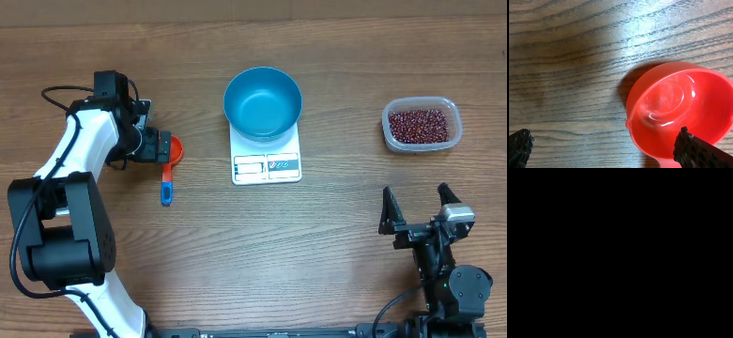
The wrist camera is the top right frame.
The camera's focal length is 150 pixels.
Prompt: What forward advance puts the fingertips level with the orange-red scoop near 685,107, in inches? Answer in JSON.
Response: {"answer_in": 1}

Prompt: I need to center on the orange-red scoop near 685,107. Shift left or right? Answer in JSON.
Response: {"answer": "right"}

